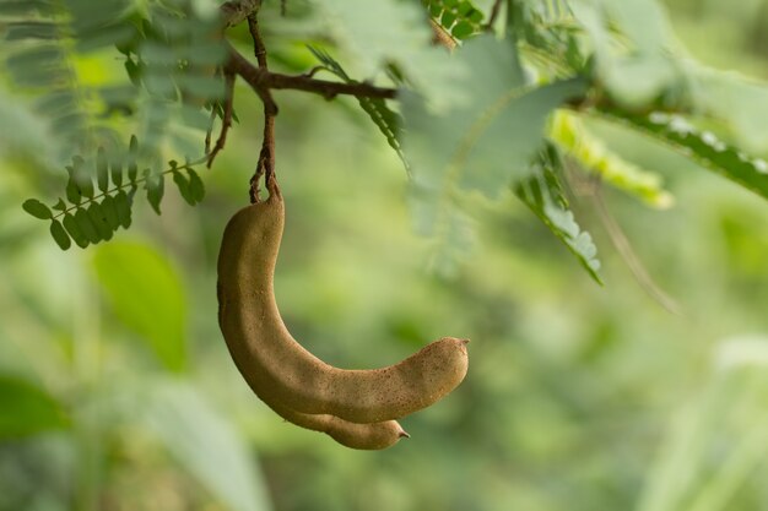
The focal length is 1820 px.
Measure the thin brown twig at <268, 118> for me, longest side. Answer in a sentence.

I'd guess 6.7 cm.

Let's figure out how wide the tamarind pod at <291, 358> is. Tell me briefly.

2.3 cm

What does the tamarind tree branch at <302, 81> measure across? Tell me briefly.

Roughly 0.5 cm.

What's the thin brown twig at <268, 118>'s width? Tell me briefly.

Somewhere near 0.4 cm.

